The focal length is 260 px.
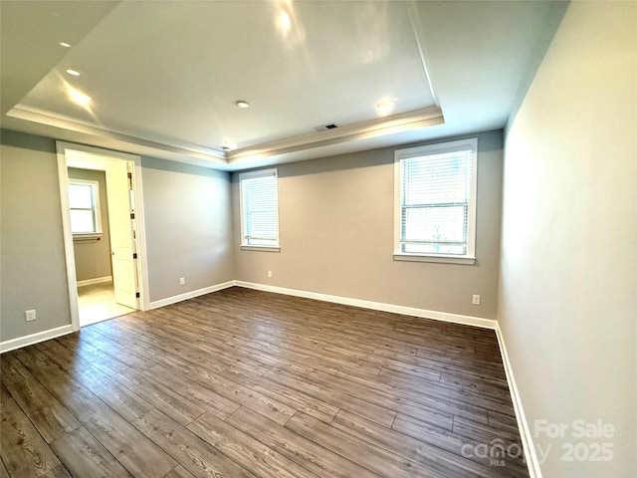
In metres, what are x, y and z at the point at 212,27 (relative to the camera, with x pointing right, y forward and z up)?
(-0.66, 1.65, 1.33)

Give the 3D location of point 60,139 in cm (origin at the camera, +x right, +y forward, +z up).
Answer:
(-323, 329, 124)

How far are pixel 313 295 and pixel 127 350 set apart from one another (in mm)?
2702

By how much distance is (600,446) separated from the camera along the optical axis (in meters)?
0.80

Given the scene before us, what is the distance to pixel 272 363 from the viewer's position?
8.63ft

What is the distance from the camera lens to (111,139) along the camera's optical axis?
3.37m

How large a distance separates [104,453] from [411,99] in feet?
12.2

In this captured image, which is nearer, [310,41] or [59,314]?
[310,41]

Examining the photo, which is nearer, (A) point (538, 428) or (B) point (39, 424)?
(A) point (538, 428)

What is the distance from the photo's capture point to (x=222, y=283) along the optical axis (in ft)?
18.1

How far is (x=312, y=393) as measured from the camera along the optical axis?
2.15 metres

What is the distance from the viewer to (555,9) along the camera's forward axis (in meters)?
1.29

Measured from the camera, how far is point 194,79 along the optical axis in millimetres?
2250

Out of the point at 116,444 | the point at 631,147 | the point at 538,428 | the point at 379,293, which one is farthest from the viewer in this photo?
the point at 379,293

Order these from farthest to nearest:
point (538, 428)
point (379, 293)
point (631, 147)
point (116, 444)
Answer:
point (379, 293)
point (116, 444)
point (538, 428)
point (631, 147)

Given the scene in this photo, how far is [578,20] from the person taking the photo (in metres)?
1.05

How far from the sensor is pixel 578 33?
41.1 inches

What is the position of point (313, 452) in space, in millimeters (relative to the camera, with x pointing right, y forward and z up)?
(-33, 1604, -1301)

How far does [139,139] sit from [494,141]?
462 cm

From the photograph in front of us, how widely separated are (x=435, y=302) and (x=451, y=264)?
0.57 metres

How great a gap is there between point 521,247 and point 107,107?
403 centimetres

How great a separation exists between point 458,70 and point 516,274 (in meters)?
1.61
